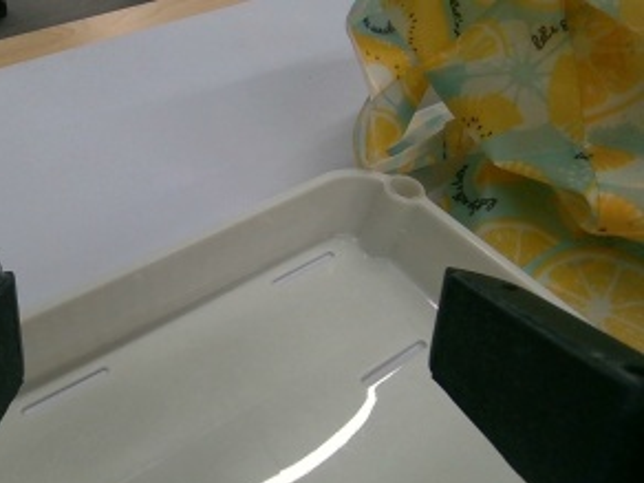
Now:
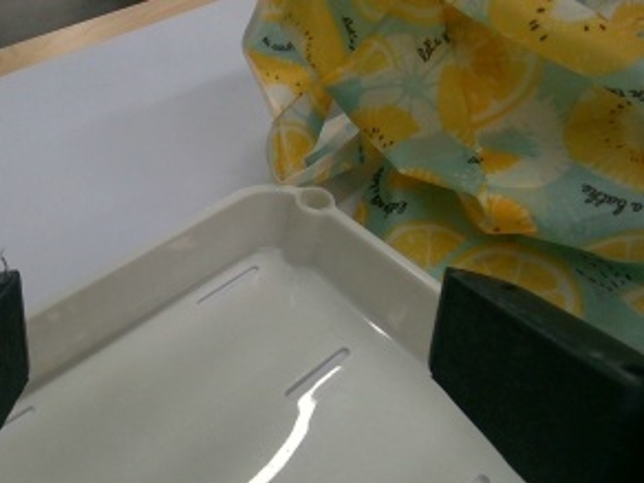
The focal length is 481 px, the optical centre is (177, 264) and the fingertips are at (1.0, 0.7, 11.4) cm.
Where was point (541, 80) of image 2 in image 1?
out of view
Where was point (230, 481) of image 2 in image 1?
[281, 460]
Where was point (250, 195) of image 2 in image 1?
[334, 179]
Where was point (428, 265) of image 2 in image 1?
[518, 264]
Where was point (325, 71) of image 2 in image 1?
[426, 56]
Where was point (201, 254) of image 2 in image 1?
[274, 237]
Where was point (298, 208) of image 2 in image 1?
[387, 195]
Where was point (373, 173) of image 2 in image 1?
[457, 169]
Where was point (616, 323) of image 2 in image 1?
out of view
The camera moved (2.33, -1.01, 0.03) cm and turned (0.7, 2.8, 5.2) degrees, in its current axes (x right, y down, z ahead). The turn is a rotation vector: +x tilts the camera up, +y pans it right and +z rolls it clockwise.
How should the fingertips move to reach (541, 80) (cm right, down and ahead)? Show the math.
Match in image 1: out of view, so can't triangulate
Estimated depth ≈ 16.8 cm
Right of the camera ≈ 12.9 cm
Down from the camera ≈ -6.5 cm
Offset = (right, down, depth) - fingertips = (12.9, -6.5, 16.8) - (1.0, 0.7, 11.4) = (11.9, -7.2, 5.4) cm
If I closed now, would that point be between the fingertips? no
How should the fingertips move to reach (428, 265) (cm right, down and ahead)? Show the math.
Match in image 1: (518, 264)
Lens distortion: small
Without the rotation = (518, 264) rotated by (-0.7, -2.8, -5.2) degrees = (483, 241)
Parallax in x = 483 - 428 = 55 px
Pixels from centre = 483 - 177 = 306 px
Depth = (focal length × move right - pixels from centre × move ahead) / parallax = (481 × 2.33 - 306 × 0.03) / 55 = (1120.73 - 9.18) / 55 = 1111.55 / 55 = 20.2 cm
Right of the camera ≈ 10.7 cm
Down from the camera ≈ 0.0 cm
Offset = (right, down, depth) - fingertips = (10.7, 0.0, 20.2) - (1.0, 0.7, 11.4) = (9.7, -0.7, 8.8) cm
If I closed now, would that point be between the fingertips? no
